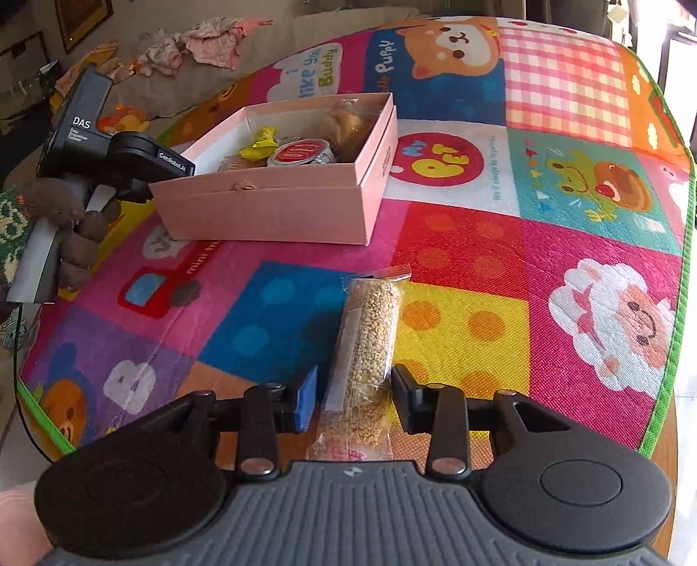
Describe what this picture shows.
A black gripper is positioned around a clear-wrapped grain bar on a colourful cartoon mat, while another gripper held by a gloved hand reaches to an open pink box with packaged items inside.
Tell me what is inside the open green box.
The box is pink, not green; it holds packaged items.
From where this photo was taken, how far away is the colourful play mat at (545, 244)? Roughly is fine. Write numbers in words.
Two hundred twenty-six millimetres.
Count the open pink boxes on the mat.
One box.
